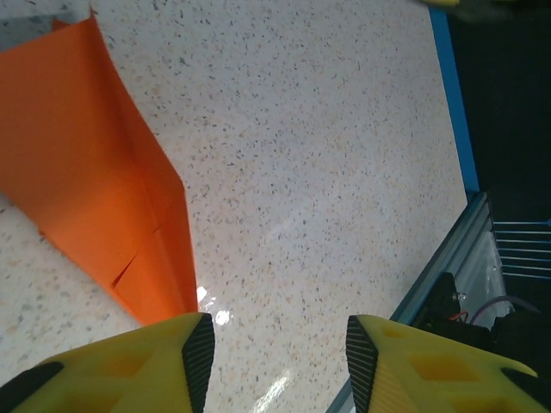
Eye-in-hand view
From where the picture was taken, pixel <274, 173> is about two hundred forty-seven millimetres away.
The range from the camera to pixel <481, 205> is five hundred sixty-six millimetres.
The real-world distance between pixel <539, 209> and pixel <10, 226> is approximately six hundred seventy-five millimetres.
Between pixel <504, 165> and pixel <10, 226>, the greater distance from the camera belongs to pixel <504, 165>.
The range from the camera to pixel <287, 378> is two hundred fifty-three millimetres.
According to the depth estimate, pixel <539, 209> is five hundred forty-one millimetres from the camera.
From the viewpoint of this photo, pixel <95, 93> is one hundred sixty-one millimetres away.
